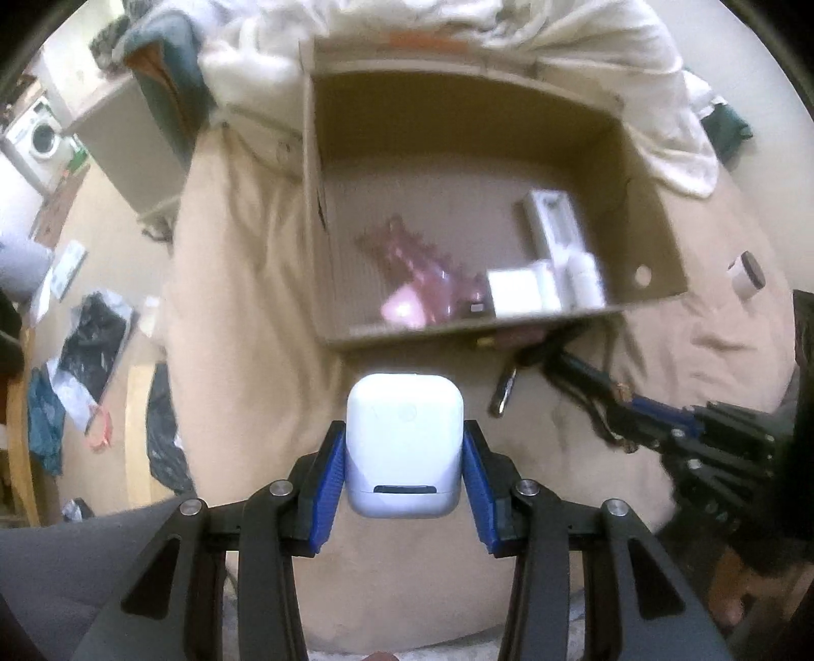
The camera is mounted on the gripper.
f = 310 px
(1) To get the plain white earbud case located at (405, 421) to the translucent pink toy, which way does it have to go in the frame: down or up?
Solution: up
(2) From this view, does the plain white earbud case located at (405, 421) appear narrower than 2 cm? (Y/N)
Solution: N
(3) in terms of distance from the camera, is the translucent pink toy farther or closer than the plain white earbud case located at (405, 421)?
Solution: farther
